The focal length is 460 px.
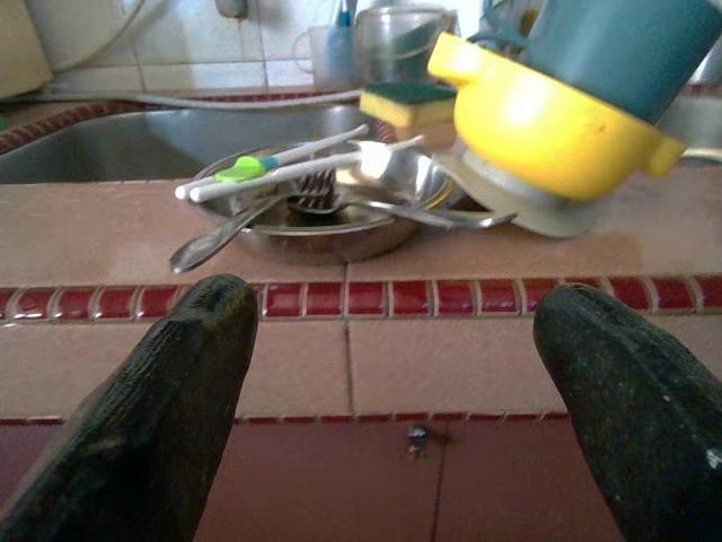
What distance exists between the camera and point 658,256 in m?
0.220

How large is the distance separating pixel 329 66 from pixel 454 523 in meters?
0.545

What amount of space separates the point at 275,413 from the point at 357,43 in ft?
1.629

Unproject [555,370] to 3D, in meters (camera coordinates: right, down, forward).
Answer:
(0.038, 0.021, 0.091)

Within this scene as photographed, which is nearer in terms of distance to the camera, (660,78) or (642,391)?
(642,391)

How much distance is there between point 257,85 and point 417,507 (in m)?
0.587

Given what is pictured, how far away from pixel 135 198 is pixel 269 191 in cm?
12.2

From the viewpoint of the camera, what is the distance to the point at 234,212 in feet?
0.727

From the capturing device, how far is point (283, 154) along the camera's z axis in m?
0.266

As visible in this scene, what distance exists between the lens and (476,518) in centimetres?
39.2

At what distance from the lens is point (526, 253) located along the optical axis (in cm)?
22.8

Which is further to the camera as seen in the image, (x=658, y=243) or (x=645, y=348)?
(x=658, y=243)

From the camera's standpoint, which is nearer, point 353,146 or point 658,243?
point 658,243

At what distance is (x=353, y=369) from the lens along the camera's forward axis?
22.0 cm

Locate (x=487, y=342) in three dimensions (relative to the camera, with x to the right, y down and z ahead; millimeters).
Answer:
(57, 34, 210)

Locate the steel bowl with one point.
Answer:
(306,220)

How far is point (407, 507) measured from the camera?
15.08 inches

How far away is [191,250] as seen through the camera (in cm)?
16.4
